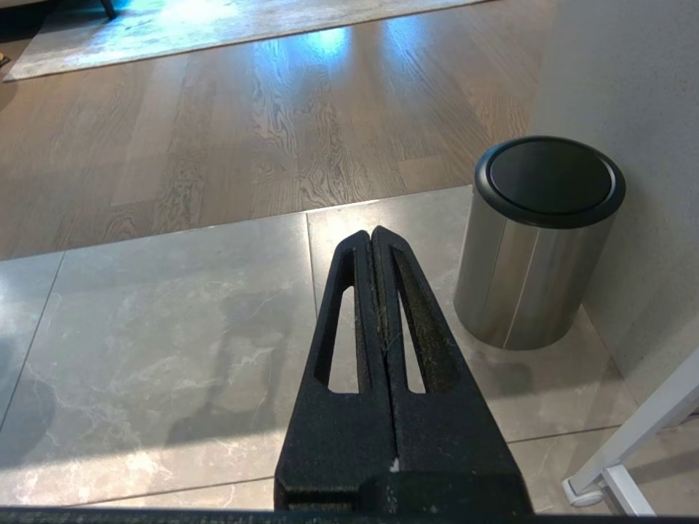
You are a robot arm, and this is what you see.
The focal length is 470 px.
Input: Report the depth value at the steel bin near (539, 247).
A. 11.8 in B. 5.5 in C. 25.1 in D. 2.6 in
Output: C. 25.1 in
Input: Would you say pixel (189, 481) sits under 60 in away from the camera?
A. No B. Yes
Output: B. Yes
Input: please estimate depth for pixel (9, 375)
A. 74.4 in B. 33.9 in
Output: B. 33.9 in
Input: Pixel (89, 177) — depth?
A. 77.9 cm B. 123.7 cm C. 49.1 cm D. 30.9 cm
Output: B. 123.7 cm
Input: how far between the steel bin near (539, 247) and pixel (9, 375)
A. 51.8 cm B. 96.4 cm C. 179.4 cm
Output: B. 96.4 cm
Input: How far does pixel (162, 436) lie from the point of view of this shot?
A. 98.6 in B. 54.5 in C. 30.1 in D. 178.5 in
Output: C. 30.1 in
